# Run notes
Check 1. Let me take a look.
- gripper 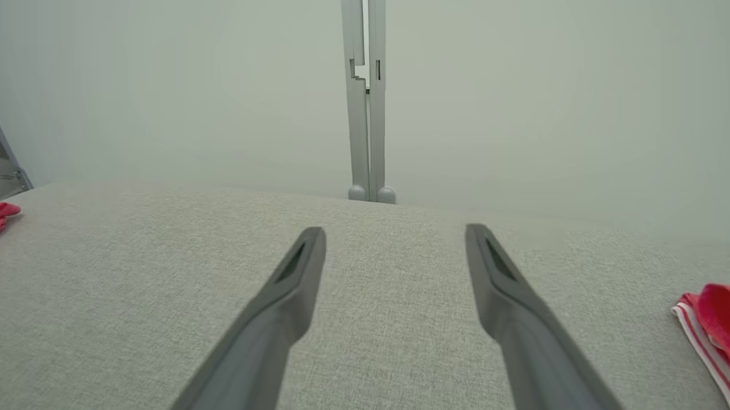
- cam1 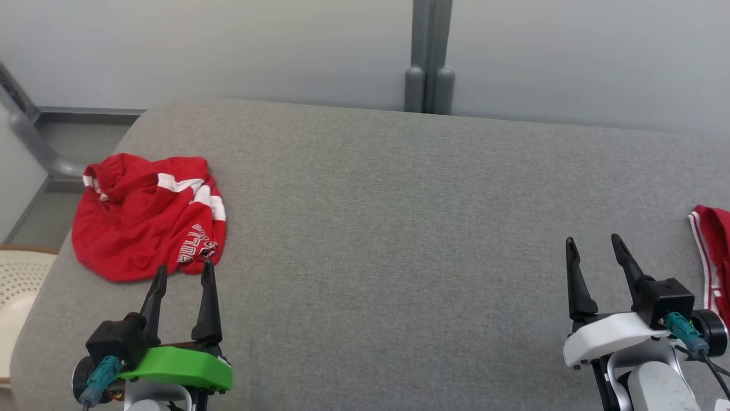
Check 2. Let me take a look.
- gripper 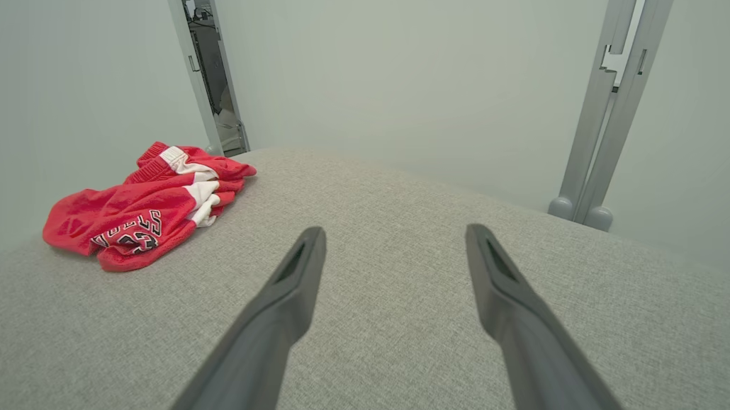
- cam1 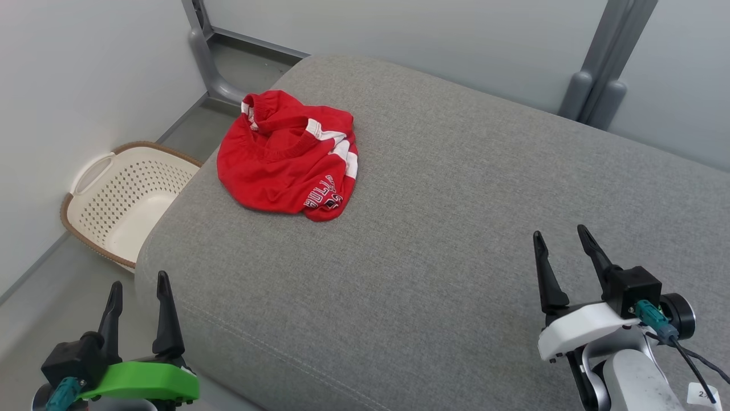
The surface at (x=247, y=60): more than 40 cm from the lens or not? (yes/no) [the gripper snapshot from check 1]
Yes
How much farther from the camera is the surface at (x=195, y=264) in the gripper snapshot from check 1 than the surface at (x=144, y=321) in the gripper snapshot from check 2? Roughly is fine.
7 cm
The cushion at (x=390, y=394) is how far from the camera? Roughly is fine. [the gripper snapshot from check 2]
19 cm
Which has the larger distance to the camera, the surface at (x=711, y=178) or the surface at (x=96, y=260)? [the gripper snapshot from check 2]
The surface at (x=711, y=178)
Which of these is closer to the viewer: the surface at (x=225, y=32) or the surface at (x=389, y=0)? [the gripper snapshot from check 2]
The surface at (x=389, y=0)
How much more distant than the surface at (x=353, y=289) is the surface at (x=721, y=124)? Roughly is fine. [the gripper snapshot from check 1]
27 cm
